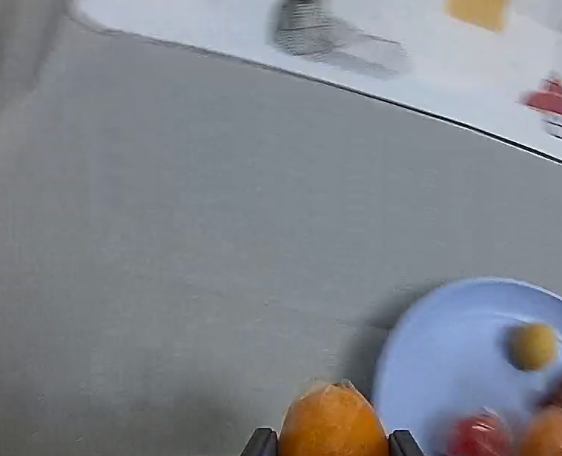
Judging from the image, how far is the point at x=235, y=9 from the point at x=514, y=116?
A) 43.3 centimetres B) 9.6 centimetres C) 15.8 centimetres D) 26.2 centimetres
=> D)
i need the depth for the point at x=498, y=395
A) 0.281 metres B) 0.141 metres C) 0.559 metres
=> A)
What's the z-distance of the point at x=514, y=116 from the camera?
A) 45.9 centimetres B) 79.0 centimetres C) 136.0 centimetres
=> A)
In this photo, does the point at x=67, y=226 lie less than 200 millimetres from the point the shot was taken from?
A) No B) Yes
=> A)
